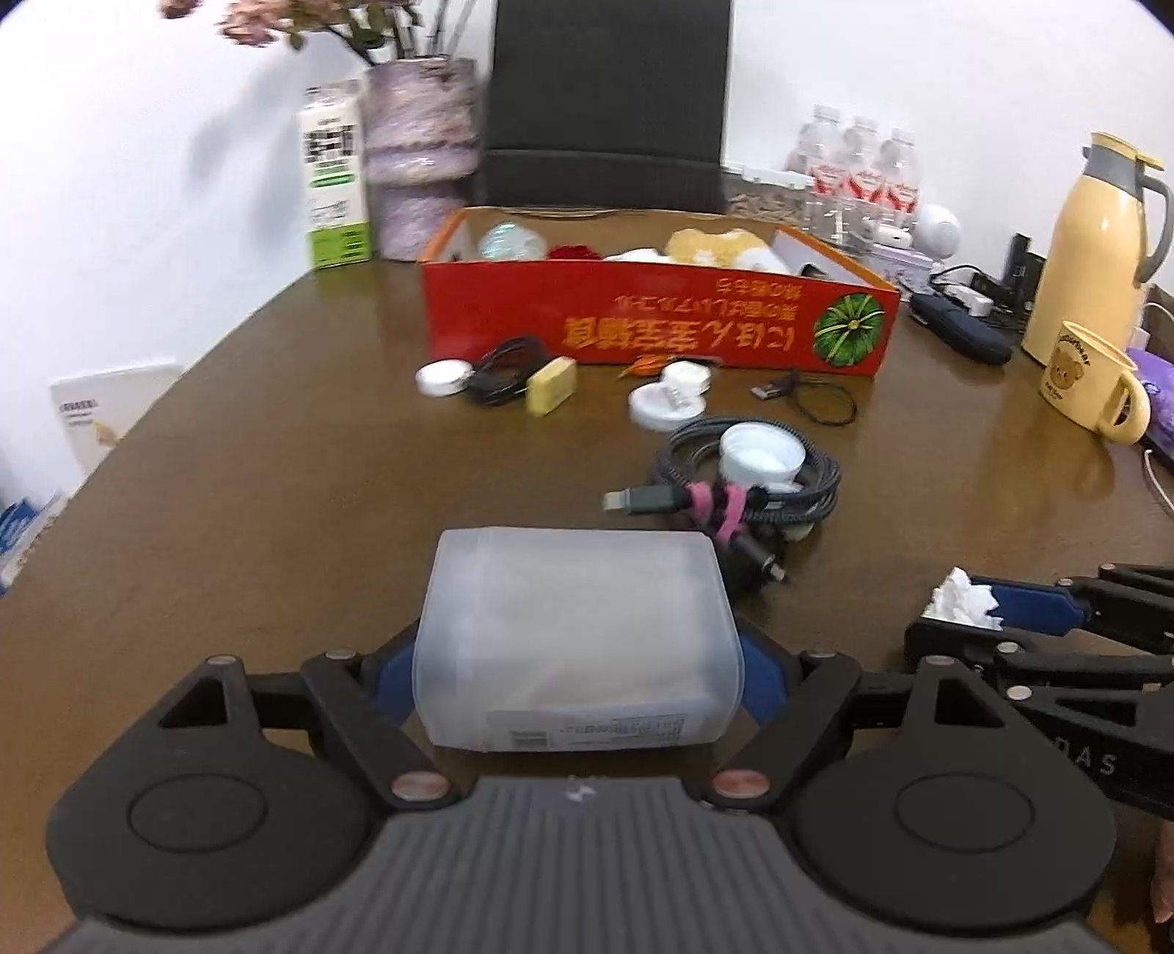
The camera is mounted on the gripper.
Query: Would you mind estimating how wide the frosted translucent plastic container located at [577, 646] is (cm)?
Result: 7.6 cm
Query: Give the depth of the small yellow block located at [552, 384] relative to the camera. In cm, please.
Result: 28.7 cm
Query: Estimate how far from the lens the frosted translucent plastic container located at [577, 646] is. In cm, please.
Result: 12.3 cm
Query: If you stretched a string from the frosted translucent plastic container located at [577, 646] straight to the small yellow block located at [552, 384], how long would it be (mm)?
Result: 188 mm
